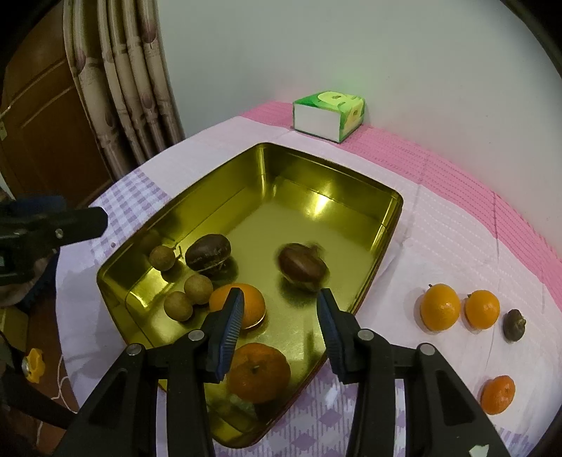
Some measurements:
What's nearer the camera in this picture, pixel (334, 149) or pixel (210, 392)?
pixel (210, 392)

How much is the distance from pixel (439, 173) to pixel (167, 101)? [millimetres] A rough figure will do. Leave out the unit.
1077

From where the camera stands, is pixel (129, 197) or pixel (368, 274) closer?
pixel (368, 274)

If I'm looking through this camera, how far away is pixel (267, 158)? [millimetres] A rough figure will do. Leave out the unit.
249

